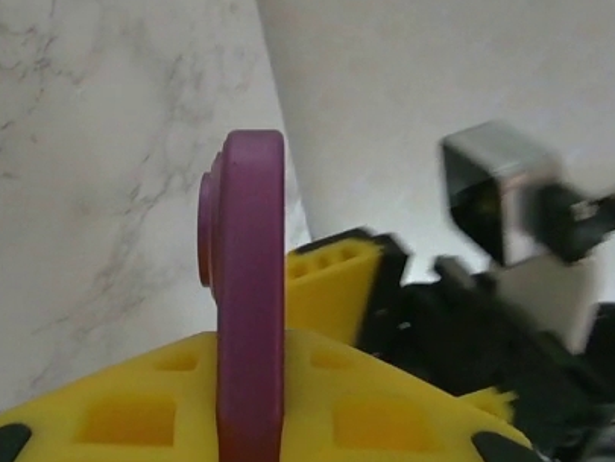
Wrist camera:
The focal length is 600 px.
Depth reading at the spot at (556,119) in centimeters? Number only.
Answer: 61.2
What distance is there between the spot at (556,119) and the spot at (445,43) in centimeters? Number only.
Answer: 13.4
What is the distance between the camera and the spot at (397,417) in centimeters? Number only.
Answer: 7.5
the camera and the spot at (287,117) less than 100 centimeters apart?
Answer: yes
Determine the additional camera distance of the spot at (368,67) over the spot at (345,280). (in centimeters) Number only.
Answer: 35.9
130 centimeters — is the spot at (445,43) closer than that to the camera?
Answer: yes
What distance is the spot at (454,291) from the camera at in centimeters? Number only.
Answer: 25.8
